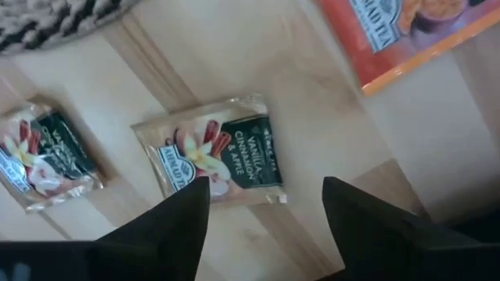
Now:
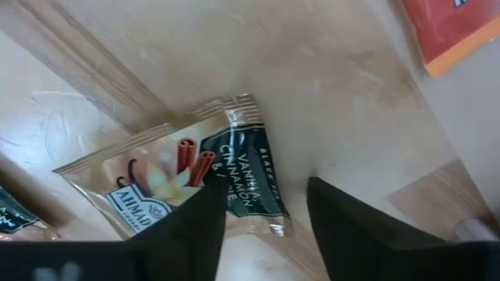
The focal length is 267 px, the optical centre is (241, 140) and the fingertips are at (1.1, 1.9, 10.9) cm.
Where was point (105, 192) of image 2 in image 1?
[157, 147]
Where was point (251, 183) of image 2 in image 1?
[256, 159]
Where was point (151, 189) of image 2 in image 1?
[185, 151]
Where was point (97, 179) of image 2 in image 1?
[154, 136]
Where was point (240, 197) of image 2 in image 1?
[246, 171]
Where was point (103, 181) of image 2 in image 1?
[157, 139]
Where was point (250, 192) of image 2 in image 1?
[254, 166]
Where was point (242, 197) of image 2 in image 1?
[248, 171]
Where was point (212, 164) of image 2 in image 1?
[228, 144]
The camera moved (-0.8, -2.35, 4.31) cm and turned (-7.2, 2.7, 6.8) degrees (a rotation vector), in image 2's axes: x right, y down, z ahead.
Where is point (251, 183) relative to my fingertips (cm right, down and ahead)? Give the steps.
Match in image 1: (256, 159)
Lens distortion: small
With the camera's turn undone = (256, 159) rotated by (7.2, -2.7, -6.8) degrees = (244, 124)
Parallax in y = 124 - 183 = -59 px
Pixels from centre = 124 - 140 = -16 px
Depth = (focal length · move down - pixels from centre · move ahead) / parallax = (267 · (-2.35) - (-16) · 4.31) / (-59) = (-627.45 - (-68.96)) / (-59) = -558.49 / (-59) = 9.5 cm
Right of the camera = (x - centre x) · depth / focal length = (251 - 241) · 9.5 / 267 = 0.4 cm
Down from the camera = (y - centre y) · depth / focal length = (183 - 140) · 9.5 / 267 = 1.5 cm
From the fingertips = (right, down, depth) - fingertips = (0.4, 1.5, 9.5) - (1.1, 1.9, 10.9) = (-0.7, -0.4, -1.4) cm
Would closing now pinch that exact spot? yes
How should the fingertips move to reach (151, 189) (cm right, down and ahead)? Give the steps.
Match in image 1: (185, 151)
Lens distortion: small
With the camera's turn undone = (185, 151) rotated by (7.2, -2.7, -6.8) degrees = (171, 125)
Parallax in y = 125 - 189 = -64 px
Pixels from centre = 125 - 140 = -15 px
Depth = (focal length · move down - pixels from centre · move ahead) / parallax = (267 · (-2.35) - (-15) · 4.31) / (-64) = (-627.45 - (-64.65)) / (-64) = -562.8 / (-64) = 8.8 cm
Right of the camera = (x - centre x) · depth / focal length = (151 - 241) · 8.8 / 267 = -3.0 cm
Down from the camera = (y - centre y) · depth / focal length = (189 - 140) · 8.8 / 267 = 1.6 cm
From the fingertips = (right, down, depth) - fingertips = (-3.0, 1.6, 8.8) - (1.1, 1.9, 10.9) = (-4.1, -0.3, -2.1) cm
Would closing now pinch that exact spot? maybe
